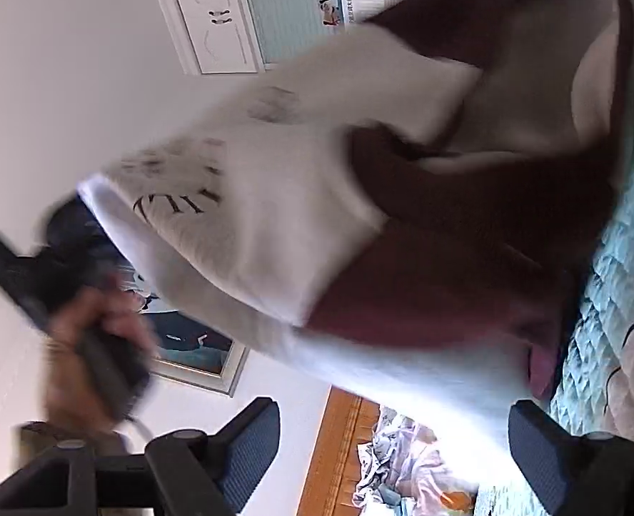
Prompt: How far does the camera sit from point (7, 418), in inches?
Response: ~81.8 in

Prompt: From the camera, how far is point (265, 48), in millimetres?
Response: ~3104 mm

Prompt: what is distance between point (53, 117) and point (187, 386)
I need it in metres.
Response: ~1.456 m

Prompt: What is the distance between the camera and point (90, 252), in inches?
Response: ~14.9 in

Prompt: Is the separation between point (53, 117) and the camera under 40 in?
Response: No

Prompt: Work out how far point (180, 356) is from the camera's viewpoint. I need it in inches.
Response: ~83.6 in

